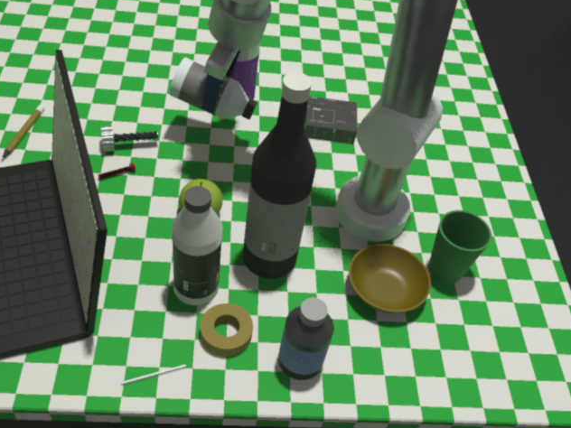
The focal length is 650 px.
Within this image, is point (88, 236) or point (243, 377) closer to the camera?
point (88, 236)

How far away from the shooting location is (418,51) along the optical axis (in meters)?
0.731

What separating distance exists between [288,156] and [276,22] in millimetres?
642

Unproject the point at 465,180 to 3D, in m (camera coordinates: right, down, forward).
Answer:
(0.290, -0.054, 1.054)

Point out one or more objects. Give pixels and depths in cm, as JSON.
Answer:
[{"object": "pen", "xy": [23, 131], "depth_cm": 99.8}, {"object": "bolt", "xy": [120, 137], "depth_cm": 99.2}, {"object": "bottle", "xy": [196, 248], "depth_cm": 75.1}]

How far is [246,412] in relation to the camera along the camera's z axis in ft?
2.468

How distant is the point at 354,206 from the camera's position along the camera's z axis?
3.083ft

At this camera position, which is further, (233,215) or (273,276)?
(233,215)

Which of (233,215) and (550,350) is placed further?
(233,215)

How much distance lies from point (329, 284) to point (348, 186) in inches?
6.36

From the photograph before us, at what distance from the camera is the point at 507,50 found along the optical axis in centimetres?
255.2

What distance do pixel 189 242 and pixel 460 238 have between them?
392 millimetres

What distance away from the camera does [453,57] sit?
127.9cm

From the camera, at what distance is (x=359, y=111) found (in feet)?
3.731

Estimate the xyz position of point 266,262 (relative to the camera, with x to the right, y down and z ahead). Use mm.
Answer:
(-24, 64, 855)

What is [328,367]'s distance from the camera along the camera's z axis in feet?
2.636

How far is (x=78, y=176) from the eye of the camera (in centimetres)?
74.8

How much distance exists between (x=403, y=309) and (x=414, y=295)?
33mm
